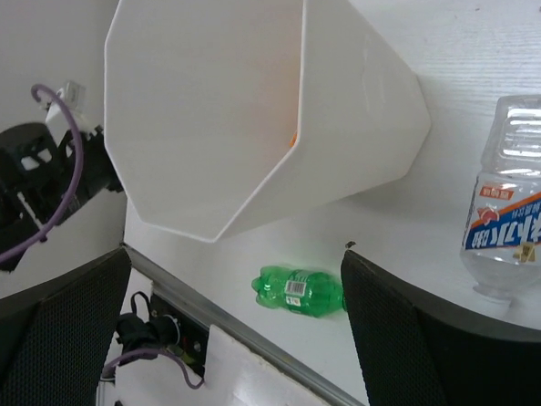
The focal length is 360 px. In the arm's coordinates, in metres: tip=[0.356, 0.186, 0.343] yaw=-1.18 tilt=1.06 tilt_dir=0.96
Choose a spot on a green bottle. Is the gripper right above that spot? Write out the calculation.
Green bottle: at (309, 293)
Where the gripper would land: (451, 217)
Offset right in the picture ≈ -0.146 m
Offset up in the picture ≈ -0.103 m
Picture right, in the arm's axes = (cos(yaw), sin(yaw)) = (cos(-1.18), sin(-1.18)) = (0.381, -0.925)
Picture up, in the arm's axes = (-sin(yaw), cos(yaw)) = (0.925, 0.381)
Move = offset right × picture right + offset up × picture up = -0.146 × (0.381, -0.925) + (-0.103) × (0.925, 0.381) = (-0.151, 0.096) m
Goal = tip + move = (0.356, 0.186) + (-0.151, 0.096) = (0.205, 0.282) m
Length of the move = √((-0.151)² + 0.096²) = 0.179 m
Lined up (within 0.02 m)? 0.179 ≥ 0.02, so no
